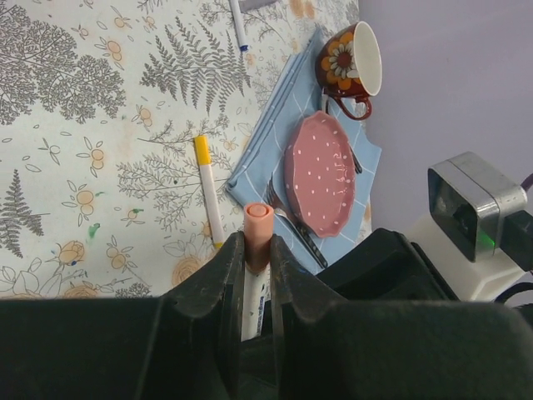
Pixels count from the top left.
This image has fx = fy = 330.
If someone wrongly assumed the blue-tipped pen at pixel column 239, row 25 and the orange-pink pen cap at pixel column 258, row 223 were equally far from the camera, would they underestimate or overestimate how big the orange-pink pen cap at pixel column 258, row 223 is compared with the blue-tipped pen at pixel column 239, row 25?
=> Overestimate.
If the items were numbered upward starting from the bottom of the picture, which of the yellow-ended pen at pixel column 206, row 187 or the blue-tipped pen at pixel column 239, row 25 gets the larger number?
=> The blue-tipped pen.
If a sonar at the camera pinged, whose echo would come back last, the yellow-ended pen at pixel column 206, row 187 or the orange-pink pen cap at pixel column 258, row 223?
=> The yellow-ended pen.
